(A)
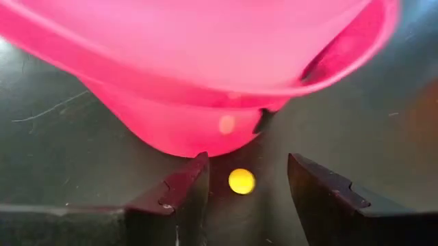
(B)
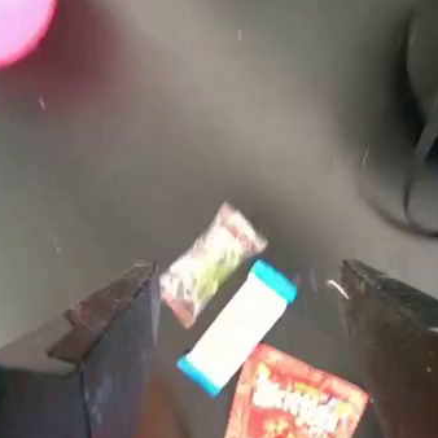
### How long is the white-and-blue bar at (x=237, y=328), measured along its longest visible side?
Looks like 95 mm.

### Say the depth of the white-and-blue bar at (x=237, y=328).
Depth: 279 mm.

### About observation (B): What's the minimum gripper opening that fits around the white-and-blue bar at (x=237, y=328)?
32 mm, roughly.

